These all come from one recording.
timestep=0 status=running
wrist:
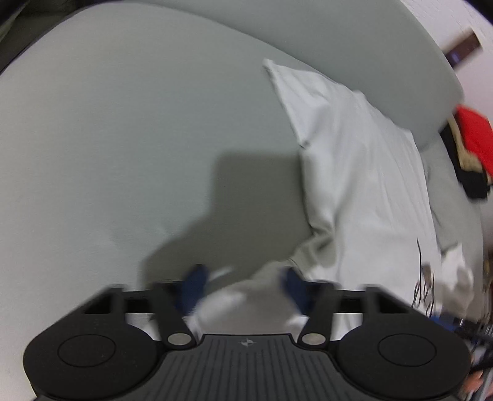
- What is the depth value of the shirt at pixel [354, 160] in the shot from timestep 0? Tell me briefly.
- Roughly 9.2 inches.
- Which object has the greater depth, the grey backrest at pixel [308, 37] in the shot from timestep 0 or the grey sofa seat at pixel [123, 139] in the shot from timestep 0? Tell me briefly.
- The grey backrest, I'd say.
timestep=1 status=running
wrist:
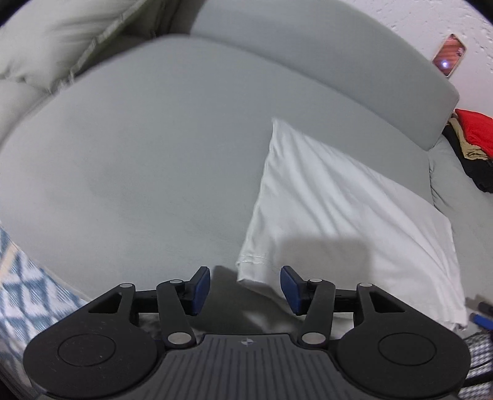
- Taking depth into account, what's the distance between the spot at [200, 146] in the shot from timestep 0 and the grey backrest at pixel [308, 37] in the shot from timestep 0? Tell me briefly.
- Close to 11.7 inches.
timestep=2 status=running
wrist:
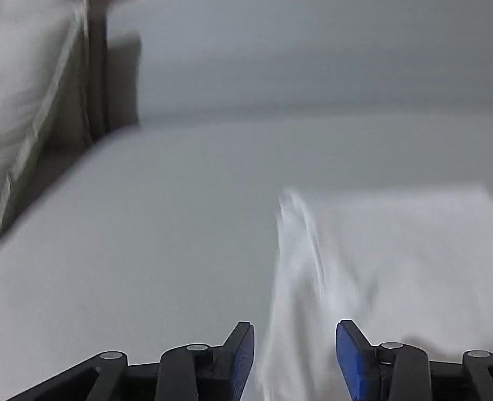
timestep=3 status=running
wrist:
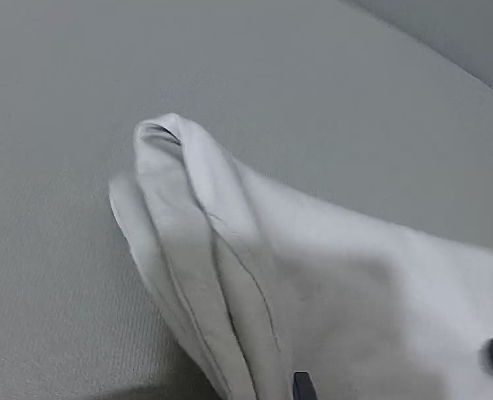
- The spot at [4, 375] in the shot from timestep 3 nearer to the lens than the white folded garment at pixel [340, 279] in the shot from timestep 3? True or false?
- True
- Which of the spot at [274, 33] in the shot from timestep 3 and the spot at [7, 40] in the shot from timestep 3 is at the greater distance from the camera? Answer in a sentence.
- That's the spot at [274, 33] in the shot from timestep 3.
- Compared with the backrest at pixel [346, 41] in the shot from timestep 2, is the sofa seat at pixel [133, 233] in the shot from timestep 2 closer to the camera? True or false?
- True
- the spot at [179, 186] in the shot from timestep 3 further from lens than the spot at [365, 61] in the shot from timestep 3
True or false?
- False
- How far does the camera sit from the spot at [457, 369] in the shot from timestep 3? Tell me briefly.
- Roughly 7.5 inches from the viewpoint.
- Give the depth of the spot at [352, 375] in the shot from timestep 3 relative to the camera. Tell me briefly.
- Around 6.5 inches.
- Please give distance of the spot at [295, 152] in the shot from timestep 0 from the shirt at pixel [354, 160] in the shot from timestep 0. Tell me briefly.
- roughly 3.5 inches
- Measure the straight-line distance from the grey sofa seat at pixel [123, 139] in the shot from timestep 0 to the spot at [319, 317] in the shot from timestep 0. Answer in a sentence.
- The distance is about 6.0 inches.
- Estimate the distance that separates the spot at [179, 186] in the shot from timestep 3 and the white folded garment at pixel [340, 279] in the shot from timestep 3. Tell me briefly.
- Roughly 2.9 inches.
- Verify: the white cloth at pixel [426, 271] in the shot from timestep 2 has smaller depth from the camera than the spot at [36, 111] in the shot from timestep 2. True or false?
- True
